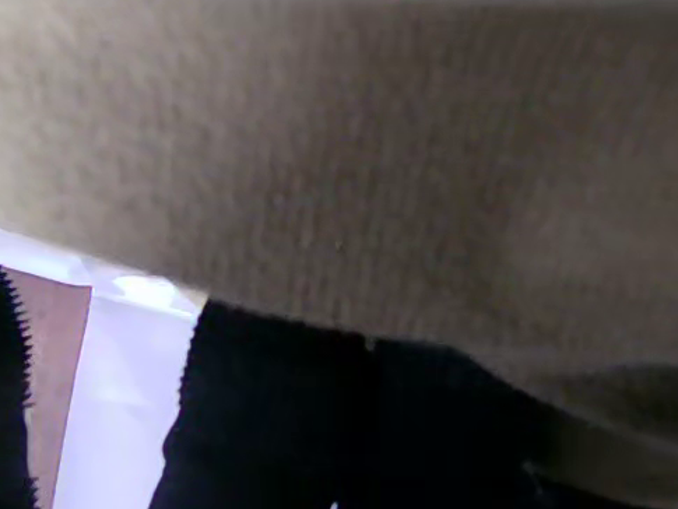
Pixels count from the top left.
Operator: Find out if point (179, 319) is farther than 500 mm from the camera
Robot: Yes.
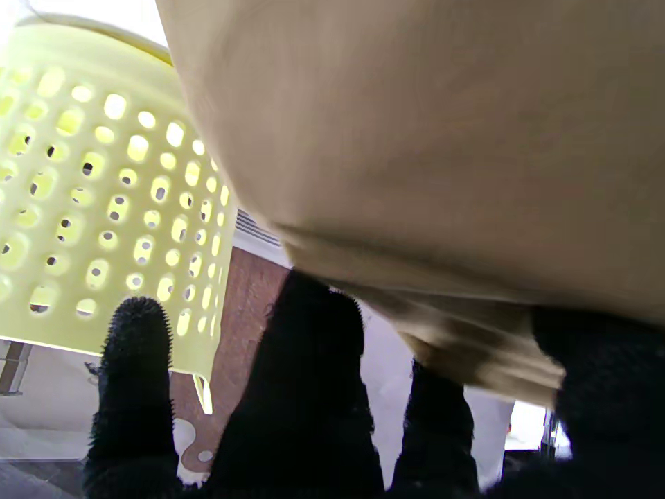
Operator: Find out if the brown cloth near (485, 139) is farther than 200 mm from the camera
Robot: No.
